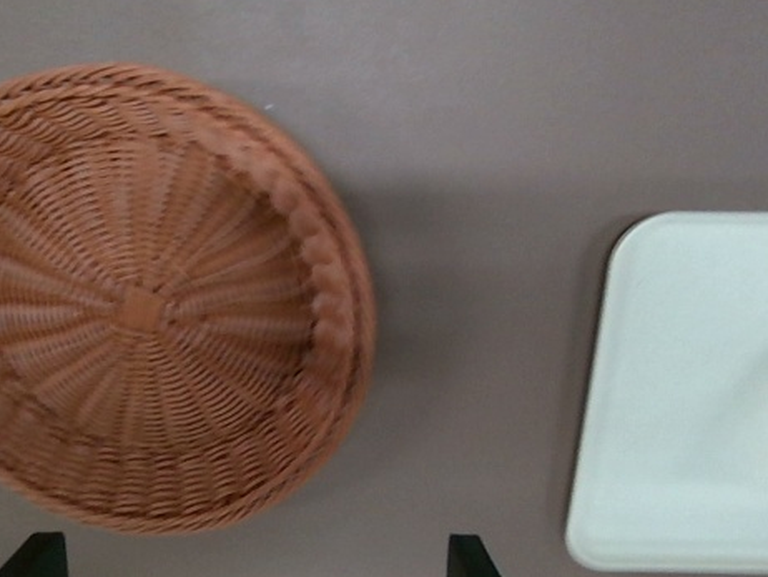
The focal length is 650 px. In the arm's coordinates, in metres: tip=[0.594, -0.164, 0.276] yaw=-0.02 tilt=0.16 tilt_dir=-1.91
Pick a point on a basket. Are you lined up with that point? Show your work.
Basket: pixel (133, 303)
Going straight down, the gripper lands at: (309, 290)
Offset right in the image: about -0.117 m
Offset up in the image: about -0.012 m
Image right, in the arm's axes = (cos(yaw), sin(yaw)) = (cos(-0.02), sin(-0.02)) = (1.000, -0.020)
Image up, in the arm's axes = (-sin(yaw), cos(yaw)) = (0.020, 1.000)
Move = offset right * image right + offset up * image up = -0.117 * (1.000, -0.020) + (-0.012) * (0.020, 1.000) = (-0.117, -0.010) m
Target = tip + move = (0.594, -0.164) + (-0.117, -0.010) = (0.477, -0.174) m
Distance to move = sqrt((-0.117)^2 + (-0.010)^2) = 0.117 m
Lined up (within 0.02 m)? 0.117 >= 0.02, so no
